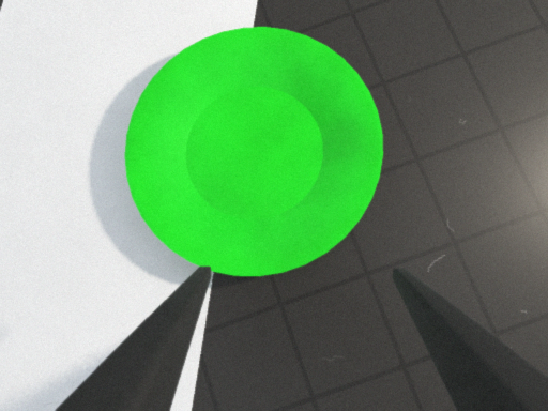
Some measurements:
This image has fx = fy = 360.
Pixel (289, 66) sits 15.1 centimetres from the gripper's fingertips.
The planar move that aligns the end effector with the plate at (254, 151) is 2.7 centimetres to the left and 3.7 centimetres up.
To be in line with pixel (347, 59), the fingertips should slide 3.7 centimetres to the right.
